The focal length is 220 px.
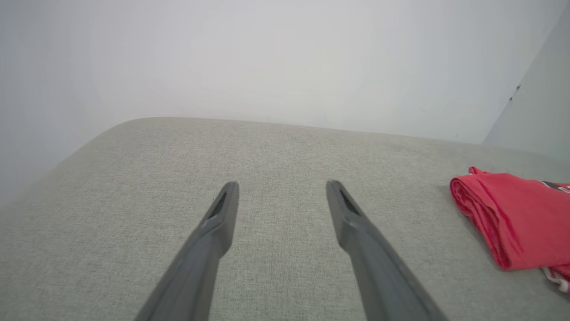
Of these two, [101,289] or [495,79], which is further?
[495,79]

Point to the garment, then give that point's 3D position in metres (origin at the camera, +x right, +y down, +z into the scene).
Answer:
[512, 218], at (0.249, 0.075, 0.227)

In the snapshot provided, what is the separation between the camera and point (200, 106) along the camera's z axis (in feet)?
2.048

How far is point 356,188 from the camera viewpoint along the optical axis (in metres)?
0.291

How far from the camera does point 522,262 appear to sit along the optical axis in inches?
7.86

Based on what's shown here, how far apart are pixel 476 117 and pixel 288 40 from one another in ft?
2.024

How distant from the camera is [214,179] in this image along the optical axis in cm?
29.0

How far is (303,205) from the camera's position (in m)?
0.261

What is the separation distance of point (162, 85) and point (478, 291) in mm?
715

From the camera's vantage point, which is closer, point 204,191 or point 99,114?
point 204,191

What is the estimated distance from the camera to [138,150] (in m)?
0.351

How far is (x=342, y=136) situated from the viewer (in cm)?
43.3

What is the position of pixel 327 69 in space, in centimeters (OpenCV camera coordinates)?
(11.6, -21.1, 57.6)

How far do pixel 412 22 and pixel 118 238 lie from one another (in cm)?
68.4

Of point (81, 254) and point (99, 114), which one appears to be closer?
point (81, 254)

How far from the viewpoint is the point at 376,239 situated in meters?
0.071

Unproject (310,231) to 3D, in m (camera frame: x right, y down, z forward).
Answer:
(0.029, 0.085, 0.232)

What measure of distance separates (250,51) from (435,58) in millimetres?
478
